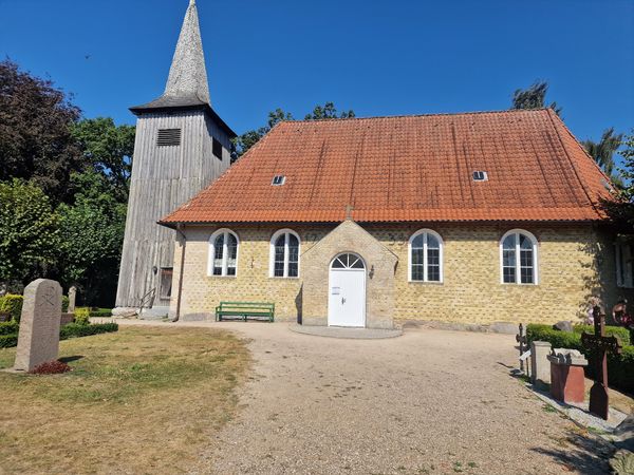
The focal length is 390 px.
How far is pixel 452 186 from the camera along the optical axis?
1797 cm

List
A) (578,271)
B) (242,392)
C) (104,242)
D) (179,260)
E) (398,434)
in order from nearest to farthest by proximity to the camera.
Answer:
(398,434)
(242,392)
(578,271)
(179,260)
(104,242)

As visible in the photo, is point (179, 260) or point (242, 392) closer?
point (242, 392)

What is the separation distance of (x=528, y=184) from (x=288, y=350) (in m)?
13.1

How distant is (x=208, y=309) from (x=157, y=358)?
867 cm

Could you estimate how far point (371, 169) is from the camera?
64.3ft

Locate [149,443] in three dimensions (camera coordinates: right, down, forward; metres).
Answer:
(-2.10, 2.59, 4.93)

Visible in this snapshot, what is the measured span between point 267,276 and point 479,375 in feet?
35.4

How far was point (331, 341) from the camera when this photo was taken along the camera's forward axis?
507 inches

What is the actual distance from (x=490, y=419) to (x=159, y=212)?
813 inches

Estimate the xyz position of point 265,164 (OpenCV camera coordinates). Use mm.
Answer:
(-2720, -3897, 20875)

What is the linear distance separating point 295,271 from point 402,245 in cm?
493

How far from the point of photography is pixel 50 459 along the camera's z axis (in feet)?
14.5

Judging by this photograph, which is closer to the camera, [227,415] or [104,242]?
[227,415]

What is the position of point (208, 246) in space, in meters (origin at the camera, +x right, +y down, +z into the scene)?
(-5.12, 0.42, 18.61)

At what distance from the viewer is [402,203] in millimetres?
17672

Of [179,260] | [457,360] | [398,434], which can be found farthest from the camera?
[179,260]

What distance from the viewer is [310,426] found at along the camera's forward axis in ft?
18.8

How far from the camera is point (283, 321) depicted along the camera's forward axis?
17.5 meters

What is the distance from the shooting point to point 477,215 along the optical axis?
16.4 m

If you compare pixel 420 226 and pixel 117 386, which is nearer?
pixel 117 386

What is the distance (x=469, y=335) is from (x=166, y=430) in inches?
501

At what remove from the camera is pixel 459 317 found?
53.6ft
